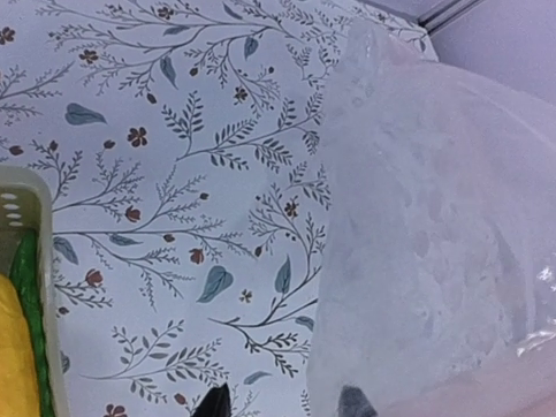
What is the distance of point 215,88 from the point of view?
331 millimetres

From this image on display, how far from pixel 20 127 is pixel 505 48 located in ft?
2.16

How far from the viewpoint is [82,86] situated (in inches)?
10.45

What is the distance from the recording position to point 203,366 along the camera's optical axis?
0.26m

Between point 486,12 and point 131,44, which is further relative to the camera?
point 486,12

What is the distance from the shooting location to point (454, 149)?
0.26 m

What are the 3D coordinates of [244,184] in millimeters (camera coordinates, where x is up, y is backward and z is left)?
(19, -322, 27)

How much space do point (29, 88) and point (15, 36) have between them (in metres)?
0.05

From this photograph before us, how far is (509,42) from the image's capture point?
0.52m

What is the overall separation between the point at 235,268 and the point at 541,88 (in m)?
0.53

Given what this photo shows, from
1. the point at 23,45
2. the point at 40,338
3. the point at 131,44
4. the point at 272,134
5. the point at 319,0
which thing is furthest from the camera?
the point at 319,0

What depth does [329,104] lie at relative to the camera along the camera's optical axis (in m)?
0.40

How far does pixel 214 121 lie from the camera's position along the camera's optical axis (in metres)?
0.32

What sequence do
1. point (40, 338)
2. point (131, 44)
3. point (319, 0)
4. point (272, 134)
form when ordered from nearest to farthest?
1. point (40, 338)
2. point (131, 44)
3. point (272, 134)
4. point (319, 0)

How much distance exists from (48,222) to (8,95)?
0.15 meters

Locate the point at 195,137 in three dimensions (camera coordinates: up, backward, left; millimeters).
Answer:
(57, -308, 67)

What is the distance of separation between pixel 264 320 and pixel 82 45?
10.44 inches

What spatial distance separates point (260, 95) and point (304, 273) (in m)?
0.17

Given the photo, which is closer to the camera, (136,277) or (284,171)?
(136,277)

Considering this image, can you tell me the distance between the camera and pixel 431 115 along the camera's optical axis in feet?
0.89

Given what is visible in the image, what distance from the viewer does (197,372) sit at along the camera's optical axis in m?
0.26

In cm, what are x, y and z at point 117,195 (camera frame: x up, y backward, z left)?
(0.9, -26.3, 11.3)

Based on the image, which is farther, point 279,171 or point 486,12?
point 486,12
